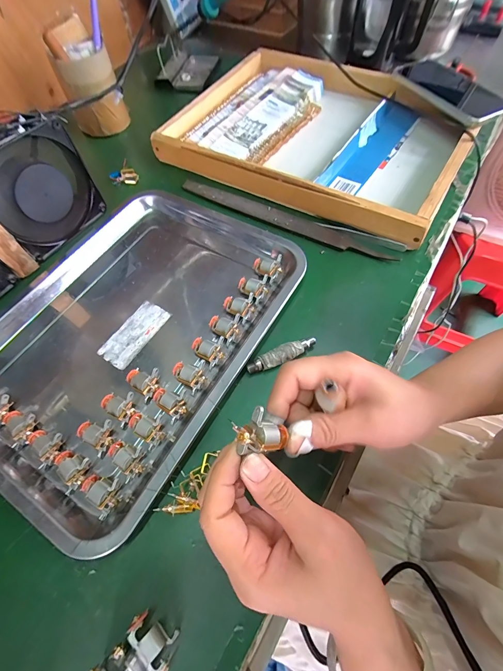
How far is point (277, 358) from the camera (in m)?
0.292
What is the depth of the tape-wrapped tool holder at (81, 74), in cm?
46.9
